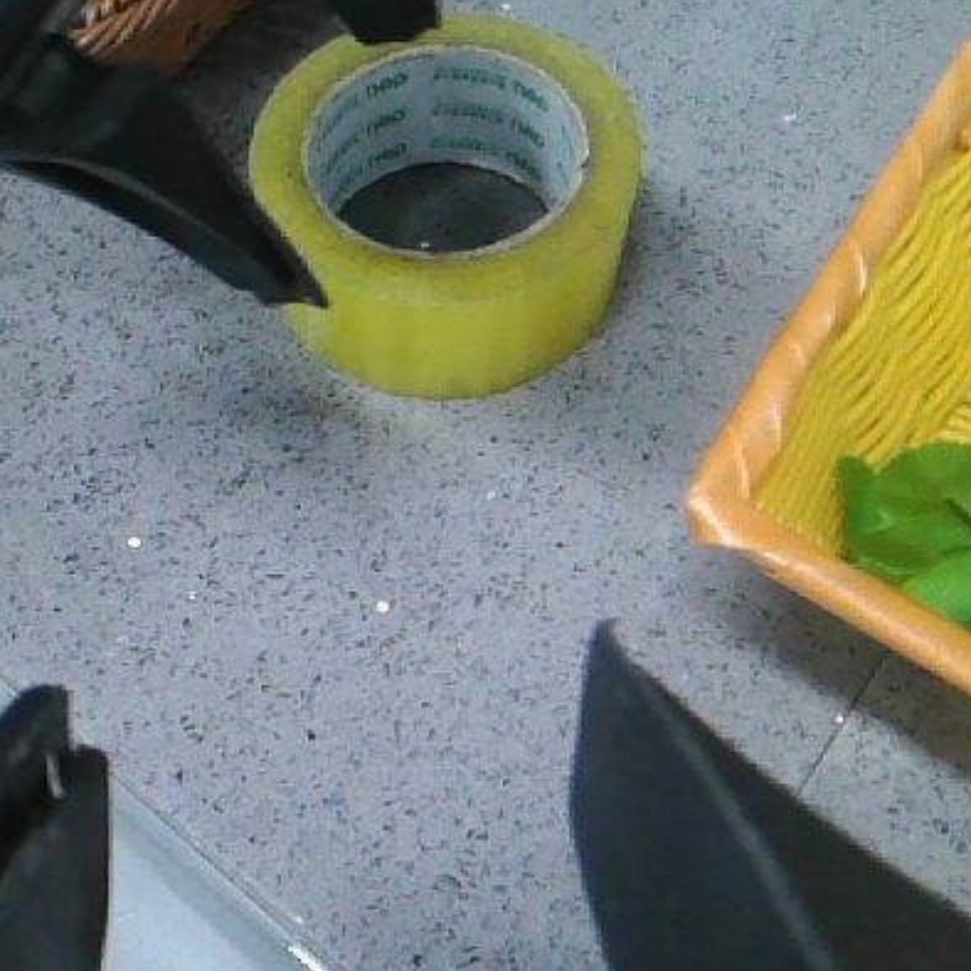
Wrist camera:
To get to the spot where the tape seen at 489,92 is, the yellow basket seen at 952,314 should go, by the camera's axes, 4 in left, 3 in up and 2 in forward.
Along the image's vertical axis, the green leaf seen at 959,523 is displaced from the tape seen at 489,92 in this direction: down.
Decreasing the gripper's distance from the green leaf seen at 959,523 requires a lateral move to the right.
